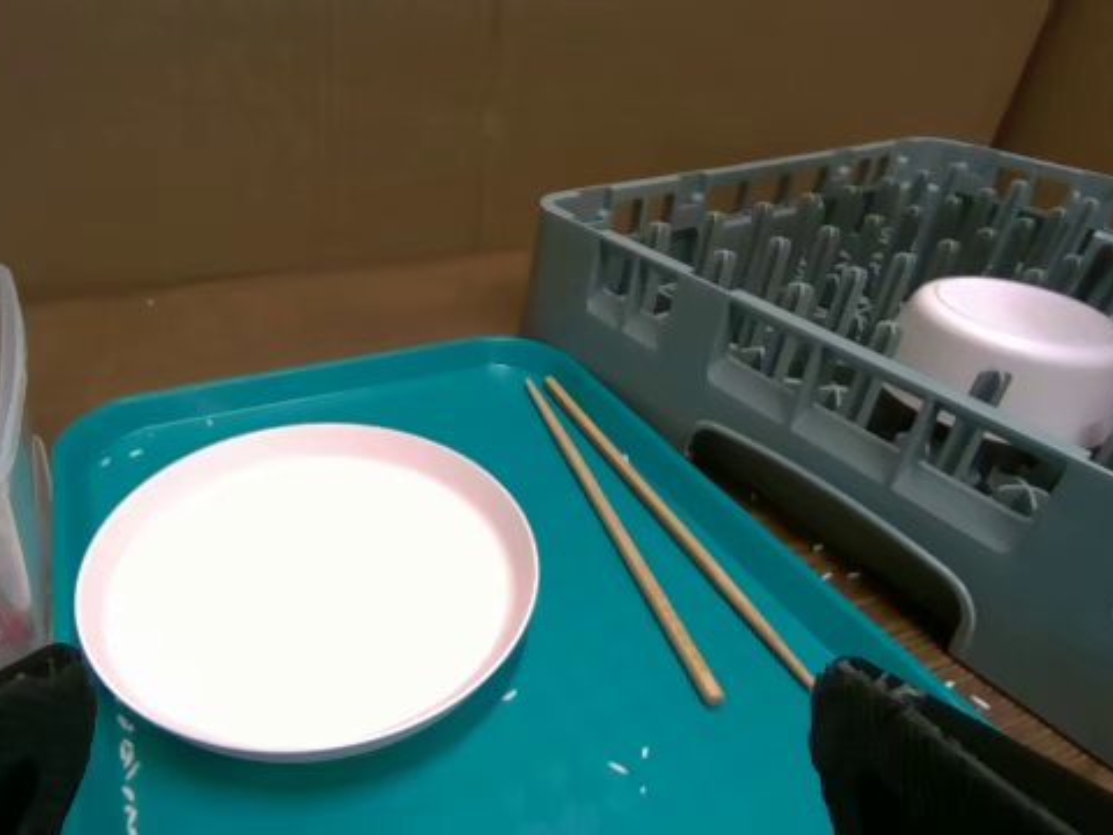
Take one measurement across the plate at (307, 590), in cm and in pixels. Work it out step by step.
Physical span ≈ 17.7 cm
Edges: (77, 592), (534, 592)
Span in the image = 534 - 77 = 457 px
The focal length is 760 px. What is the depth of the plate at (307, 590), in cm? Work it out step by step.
Distance from the camera = focal length · physical span / span in the image = 760 · 17.7 / 457 = 29.4 cm
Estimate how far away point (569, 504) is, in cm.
38.1
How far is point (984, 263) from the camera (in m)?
0.667
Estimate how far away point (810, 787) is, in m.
0.260
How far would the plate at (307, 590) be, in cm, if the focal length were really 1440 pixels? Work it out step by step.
Distance from the camera = focal length · physical span / span in the image = 1440 · 17.7 / 457 = 55.8 cm
